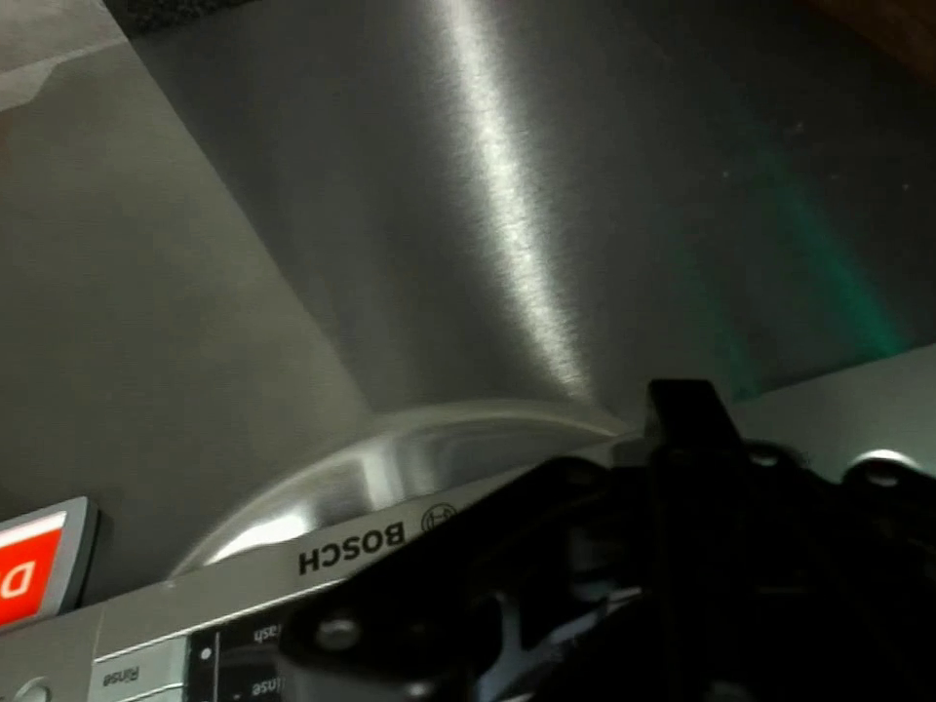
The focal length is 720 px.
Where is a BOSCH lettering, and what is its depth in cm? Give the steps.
Pixel: (341, 554)
Edges: (299, 563), (403, 532)
Span in the image = √((403 − 299)² + (563 − 532)²) = 109 px
Real span ≈ 3.4 cm
Depth = focal length × real span ÷ span in the image = 720 × 3.4 ÷ 109 = 22.5 cm
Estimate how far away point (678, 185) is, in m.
0.342
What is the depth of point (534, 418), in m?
0.261
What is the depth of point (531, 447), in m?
0.251
